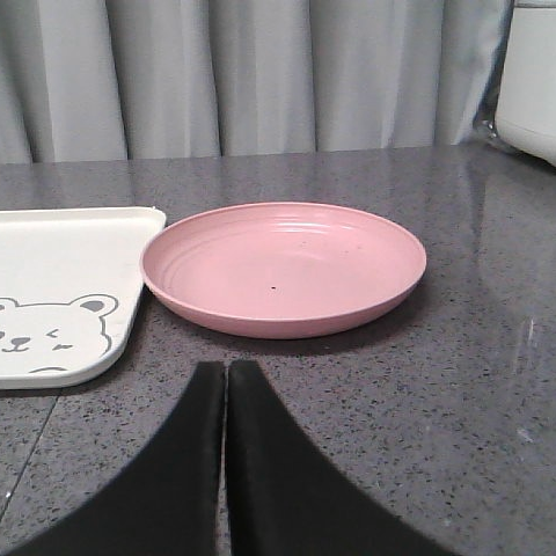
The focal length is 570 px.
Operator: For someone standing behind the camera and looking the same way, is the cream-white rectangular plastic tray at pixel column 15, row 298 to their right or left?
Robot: left
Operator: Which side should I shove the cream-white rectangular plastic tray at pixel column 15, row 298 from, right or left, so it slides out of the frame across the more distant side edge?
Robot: left
